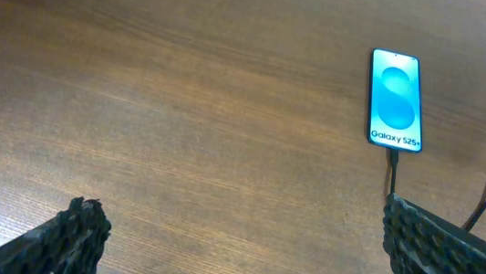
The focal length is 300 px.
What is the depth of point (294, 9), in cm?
48.3
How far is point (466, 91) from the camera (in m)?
0.456
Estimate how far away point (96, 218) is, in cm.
9.1
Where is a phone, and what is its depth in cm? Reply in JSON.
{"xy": [394, 122], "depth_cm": 41.3}
